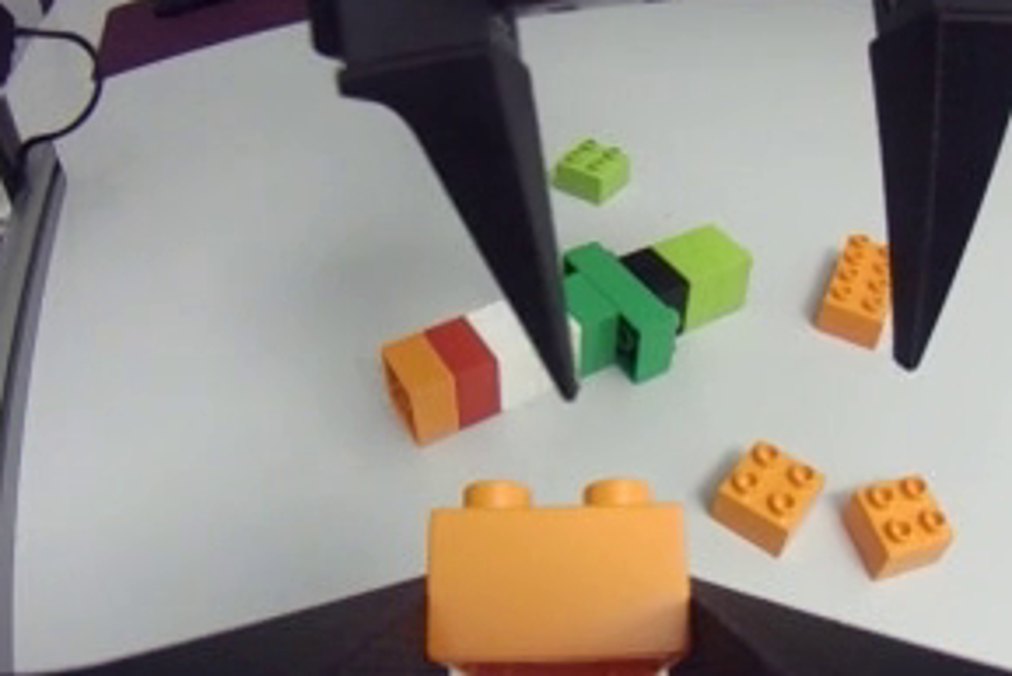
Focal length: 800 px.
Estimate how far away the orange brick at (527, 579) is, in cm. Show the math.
True size ≈ 3.4 cm
Edge pixels: (425, 579), (688, 579)
Apparent size = 688 − 425 = 263 px
Distance = focal length × true size / apparent size = 800 × 3.4 / 263 = 10.3 cm
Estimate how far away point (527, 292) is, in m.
0.160
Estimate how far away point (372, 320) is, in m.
0.374
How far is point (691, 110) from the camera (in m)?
0.531
